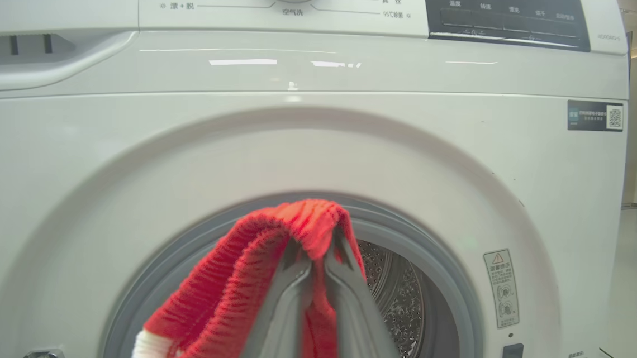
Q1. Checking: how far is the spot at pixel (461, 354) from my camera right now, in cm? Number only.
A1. 21.0

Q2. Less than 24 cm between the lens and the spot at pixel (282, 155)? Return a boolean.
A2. True

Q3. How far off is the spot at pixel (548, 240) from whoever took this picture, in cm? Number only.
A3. 20.2

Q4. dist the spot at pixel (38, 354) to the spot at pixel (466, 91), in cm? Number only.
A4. 31.8

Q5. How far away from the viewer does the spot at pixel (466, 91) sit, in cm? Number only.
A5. 18.3

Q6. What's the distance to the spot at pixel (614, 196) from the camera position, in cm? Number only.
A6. 21.2

